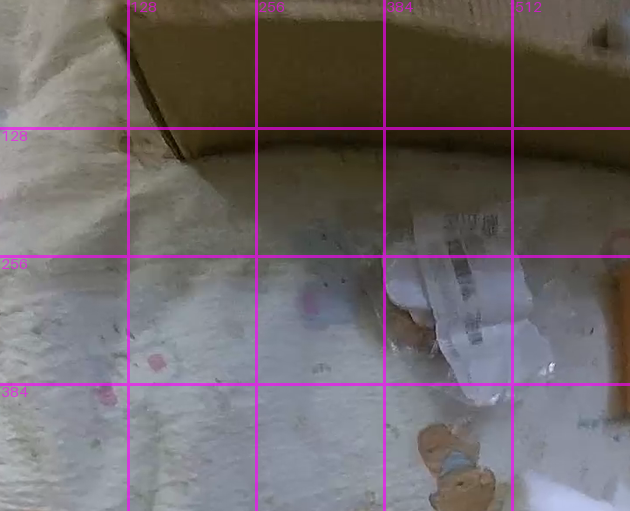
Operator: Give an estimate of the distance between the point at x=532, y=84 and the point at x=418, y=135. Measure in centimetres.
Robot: Approx. 4.9 cm
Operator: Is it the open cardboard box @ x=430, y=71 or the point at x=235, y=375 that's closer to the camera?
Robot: The open cardboard box @ x=430, y=71
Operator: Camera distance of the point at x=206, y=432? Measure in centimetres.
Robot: Approx. 12.0 cm
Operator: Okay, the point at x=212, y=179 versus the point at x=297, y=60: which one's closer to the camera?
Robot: The point at x=297, y=60
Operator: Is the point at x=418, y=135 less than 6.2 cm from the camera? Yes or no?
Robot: No
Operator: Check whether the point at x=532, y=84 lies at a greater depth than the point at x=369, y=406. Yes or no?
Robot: No
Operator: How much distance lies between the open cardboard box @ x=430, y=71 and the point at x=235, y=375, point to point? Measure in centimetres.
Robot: Approx. 8.2 cm
